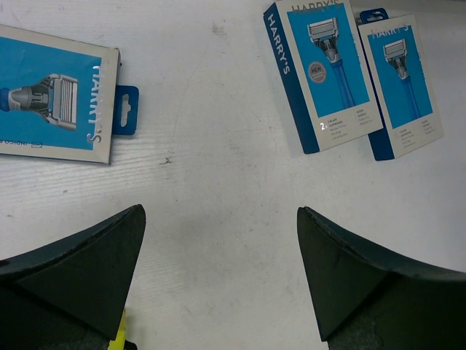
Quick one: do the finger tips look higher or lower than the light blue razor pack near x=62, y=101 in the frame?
Lower
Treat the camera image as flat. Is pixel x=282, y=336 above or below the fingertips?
Below
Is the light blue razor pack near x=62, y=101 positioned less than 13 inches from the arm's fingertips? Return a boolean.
True
